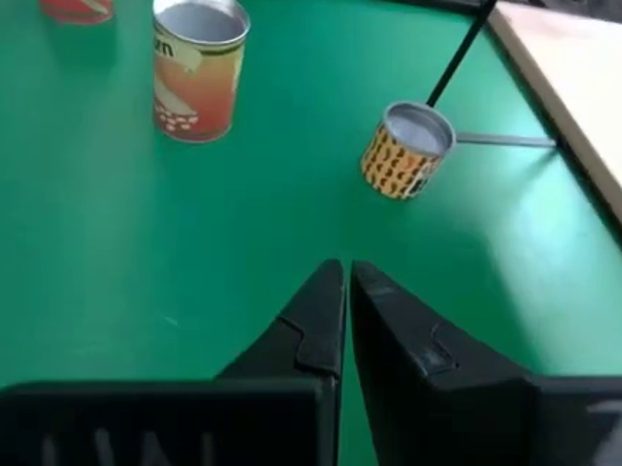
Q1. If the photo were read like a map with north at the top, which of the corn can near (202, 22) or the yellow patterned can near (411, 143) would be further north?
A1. the corn can

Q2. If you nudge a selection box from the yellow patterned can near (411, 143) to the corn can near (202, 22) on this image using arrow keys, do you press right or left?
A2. left

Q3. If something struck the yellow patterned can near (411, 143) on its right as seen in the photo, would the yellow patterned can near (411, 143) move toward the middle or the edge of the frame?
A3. the middle

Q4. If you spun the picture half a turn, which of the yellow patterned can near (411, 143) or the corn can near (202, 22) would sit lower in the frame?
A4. the corn can

